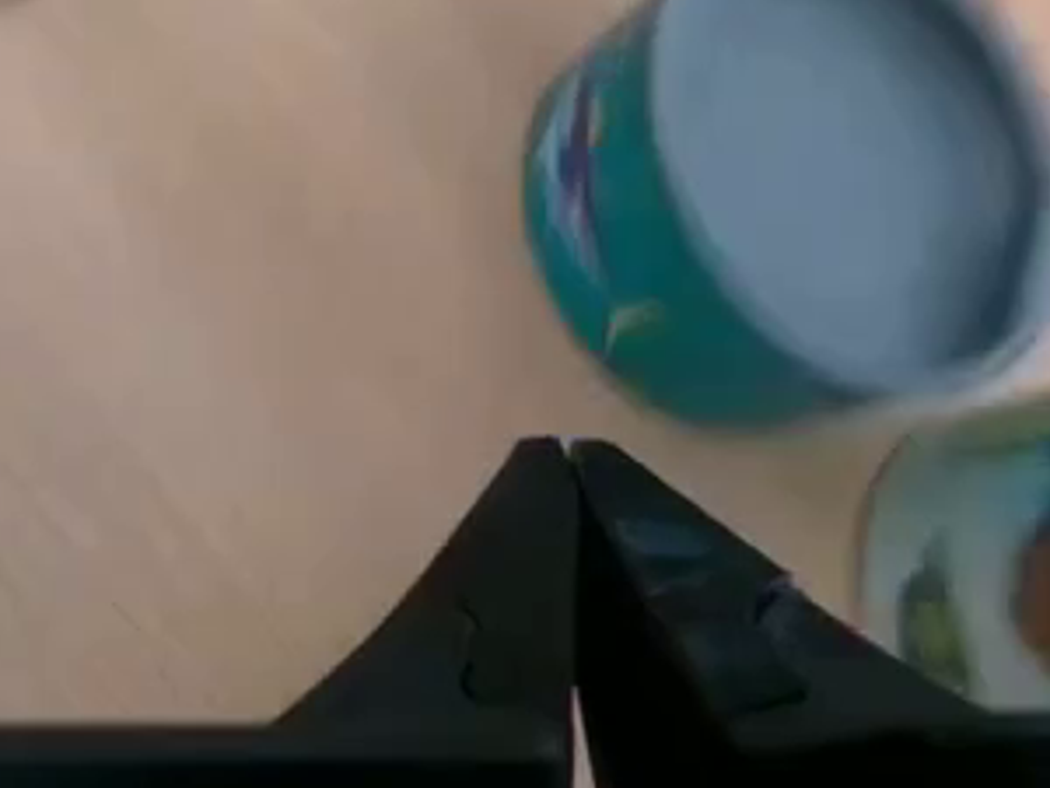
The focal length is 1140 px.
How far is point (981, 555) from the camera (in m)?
0.14
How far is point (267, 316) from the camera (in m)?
0.14
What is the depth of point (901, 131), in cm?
14.9
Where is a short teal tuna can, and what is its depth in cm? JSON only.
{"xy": [799, 215], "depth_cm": 13.9}
